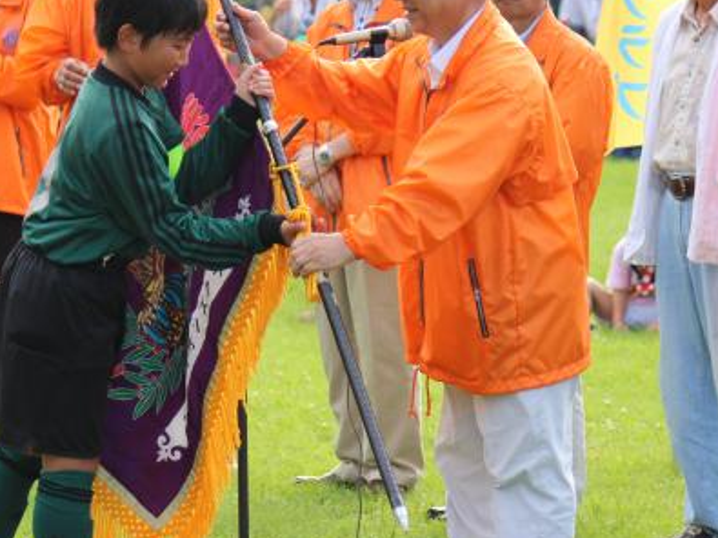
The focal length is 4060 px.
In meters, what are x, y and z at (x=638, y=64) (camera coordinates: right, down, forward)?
(1.39, -1.01, 20.15)

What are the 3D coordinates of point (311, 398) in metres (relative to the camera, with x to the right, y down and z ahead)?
(-0.24, 0.65, 20.26)

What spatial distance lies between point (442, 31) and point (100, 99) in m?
0.96

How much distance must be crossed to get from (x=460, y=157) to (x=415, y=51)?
114cm

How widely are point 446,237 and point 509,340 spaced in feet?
1.67

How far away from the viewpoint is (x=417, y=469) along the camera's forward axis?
1641 centimetres

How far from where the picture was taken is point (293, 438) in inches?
725

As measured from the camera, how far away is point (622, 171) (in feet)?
138

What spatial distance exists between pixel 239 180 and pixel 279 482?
187 inches

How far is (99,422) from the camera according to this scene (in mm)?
11357

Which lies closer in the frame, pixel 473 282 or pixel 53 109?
pixel 473 282

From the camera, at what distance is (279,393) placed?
67.3ft

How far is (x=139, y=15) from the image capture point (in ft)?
36.1

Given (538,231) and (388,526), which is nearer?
(538,231)

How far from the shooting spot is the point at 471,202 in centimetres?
1065

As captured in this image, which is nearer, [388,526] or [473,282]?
[473,282]

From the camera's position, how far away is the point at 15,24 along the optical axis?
16.9 metres

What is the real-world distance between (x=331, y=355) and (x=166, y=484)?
4.64 meters

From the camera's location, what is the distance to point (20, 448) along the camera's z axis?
11213 millimetres

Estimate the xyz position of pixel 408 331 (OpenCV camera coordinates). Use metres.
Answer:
(0.14, 0.18, 11.69)

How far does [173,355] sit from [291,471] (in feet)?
16.7
